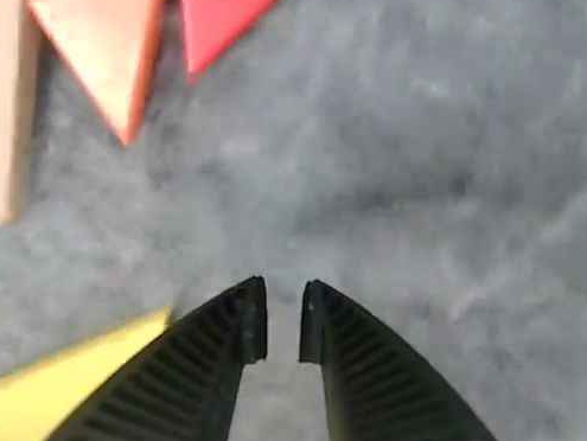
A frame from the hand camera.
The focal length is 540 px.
<question>If I'm looking through this camera, how far away is the surface at (350,414)? (in cm) A rough figure will do. Write numbers in words.</question>
<answer>Nine centimetres</answer>
<question>how far away is the surface at (286,408) from the camera in this shot
(in cm) A rough figure will do. Write numbers in words.</question>
<answer>Eighteen centimetres</answer>
<question>Identify the one closer to the camera: the surface at (349,370) or the surface at (128,323).</question>
<answer>The surface at (349,370)</answer>
<question>Compute the depth of the surface at (479,282) in camera coordinates. (in cm) A rough figure will do. Write numbers in words.</question>
<answer>Sixteen centimetres</answer>
